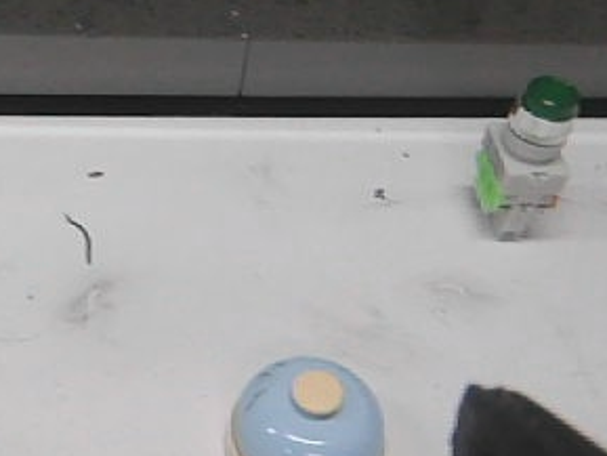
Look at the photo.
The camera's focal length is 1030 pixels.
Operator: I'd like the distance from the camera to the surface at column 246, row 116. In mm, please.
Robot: 560 mm.
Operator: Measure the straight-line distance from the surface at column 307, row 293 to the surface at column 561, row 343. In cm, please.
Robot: 11.4 cm.
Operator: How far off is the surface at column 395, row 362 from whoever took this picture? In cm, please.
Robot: 46.4 cm.
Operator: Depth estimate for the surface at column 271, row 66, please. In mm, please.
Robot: 548 mm.
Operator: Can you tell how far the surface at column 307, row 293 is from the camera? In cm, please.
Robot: 48.2 cm.
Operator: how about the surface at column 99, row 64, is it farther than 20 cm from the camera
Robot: Yep.
